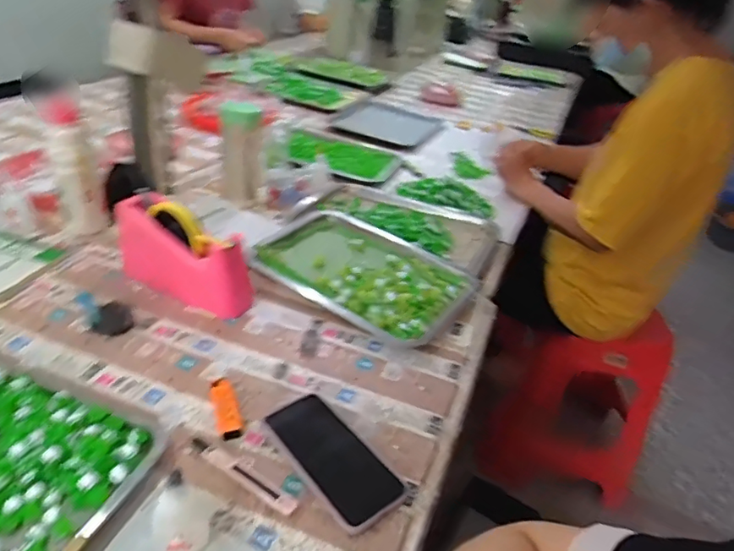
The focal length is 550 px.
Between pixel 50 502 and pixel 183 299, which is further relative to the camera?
pixel 183 299

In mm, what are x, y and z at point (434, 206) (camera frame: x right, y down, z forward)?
(139, -143, 1149)

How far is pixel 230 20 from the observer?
6.737 ft

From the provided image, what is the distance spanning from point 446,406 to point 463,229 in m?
0.531

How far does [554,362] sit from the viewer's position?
1.391 m

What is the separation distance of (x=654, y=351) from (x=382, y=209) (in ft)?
2.321

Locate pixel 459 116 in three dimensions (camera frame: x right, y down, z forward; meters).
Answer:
(0.312, -0.537, 1.870)

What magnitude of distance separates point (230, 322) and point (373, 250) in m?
0.270

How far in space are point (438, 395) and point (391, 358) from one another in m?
0.077

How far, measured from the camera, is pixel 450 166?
54.97 inches

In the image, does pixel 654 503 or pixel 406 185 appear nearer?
pixel 406 185

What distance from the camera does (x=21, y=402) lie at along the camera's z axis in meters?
0.563

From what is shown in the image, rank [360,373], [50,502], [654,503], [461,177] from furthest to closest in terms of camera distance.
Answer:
1. [654,503]
2. [461,177]
3. [360,373]
4. [50,502]

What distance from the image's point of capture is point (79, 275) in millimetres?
770

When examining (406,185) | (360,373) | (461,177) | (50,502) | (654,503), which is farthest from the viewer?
(654,503)

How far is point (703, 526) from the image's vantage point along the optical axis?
154.9 cm

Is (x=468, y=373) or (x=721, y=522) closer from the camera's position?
(x=468, y=373)

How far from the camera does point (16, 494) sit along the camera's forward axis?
49.1 centimetres

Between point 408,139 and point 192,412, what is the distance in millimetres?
1405

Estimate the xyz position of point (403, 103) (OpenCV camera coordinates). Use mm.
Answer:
(126, -591, 1905)

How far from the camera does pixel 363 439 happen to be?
1.939ft

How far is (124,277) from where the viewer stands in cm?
79.1

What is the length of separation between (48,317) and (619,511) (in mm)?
1493
